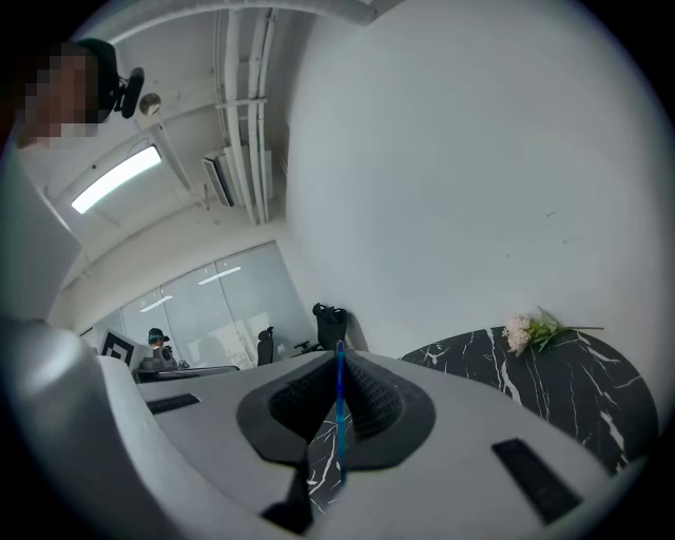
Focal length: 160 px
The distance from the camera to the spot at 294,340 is 8 feet.
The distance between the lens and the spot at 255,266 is 9 feet.
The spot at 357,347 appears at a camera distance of 6 feet.
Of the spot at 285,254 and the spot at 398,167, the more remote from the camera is the spot at 285,254.
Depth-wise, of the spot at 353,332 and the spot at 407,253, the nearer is the spot at 407,253.
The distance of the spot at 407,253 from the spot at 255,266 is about 9 feet.
